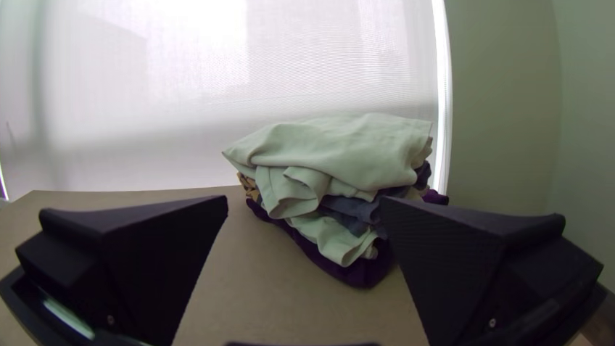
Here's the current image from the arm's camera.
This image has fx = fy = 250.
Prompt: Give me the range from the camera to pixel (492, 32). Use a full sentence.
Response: The camera sees pixel (492, 32) at a depth of 20.0 in.

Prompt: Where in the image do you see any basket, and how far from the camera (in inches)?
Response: I don't see the basket anywhere in the frame.

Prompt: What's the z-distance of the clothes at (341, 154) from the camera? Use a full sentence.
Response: The clothes at (341, 154) sits 10.8 in from the camera.

